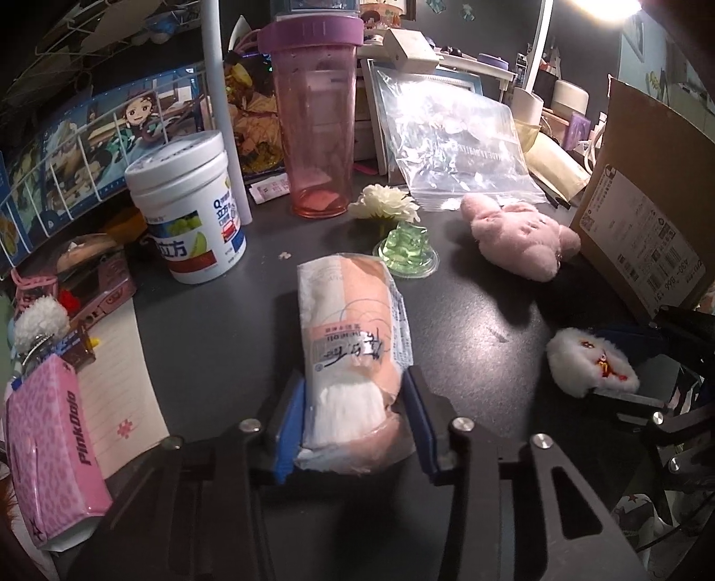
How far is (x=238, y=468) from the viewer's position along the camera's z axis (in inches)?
2.27

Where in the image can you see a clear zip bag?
(456, 147)

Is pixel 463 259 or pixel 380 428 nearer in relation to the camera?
pixel 380 428

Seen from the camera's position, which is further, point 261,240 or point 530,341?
point 261,240

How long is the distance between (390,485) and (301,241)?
0.574ft

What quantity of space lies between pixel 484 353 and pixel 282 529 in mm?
137

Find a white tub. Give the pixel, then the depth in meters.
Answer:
(192,214), 0.139 meters

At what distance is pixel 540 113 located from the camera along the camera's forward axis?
32.7cm

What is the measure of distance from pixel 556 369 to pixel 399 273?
4.65 inches

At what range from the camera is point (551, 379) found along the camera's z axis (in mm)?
127

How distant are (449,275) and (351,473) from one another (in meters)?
0.14

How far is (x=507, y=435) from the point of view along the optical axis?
0.11 metres

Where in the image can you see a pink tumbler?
(313, 129)

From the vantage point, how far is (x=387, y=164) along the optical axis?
0.27 meters

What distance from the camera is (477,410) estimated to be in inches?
4.71

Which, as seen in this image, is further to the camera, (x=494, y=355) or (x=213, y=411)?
(x=494, y=355)

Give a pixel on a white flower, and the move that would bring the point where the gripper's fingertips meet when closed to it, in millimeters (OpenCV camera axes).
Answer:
[384, 207], offset (20, -100, 51)

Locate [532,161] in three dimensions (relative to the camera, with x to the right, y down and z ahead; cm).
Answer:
(26.2, -20.9, 30.7)

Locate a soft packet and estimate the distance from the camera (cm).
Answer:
[353,321], 11.7 cm

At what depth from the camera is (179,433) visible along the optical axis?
0.11 meters

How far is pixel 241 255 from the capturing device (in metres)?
0.19

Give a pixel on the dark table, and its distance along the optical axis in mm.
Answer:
[215,340], 146 mm

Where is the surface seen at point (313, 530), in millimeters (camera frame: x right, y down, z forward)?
(-18, 96, 84)
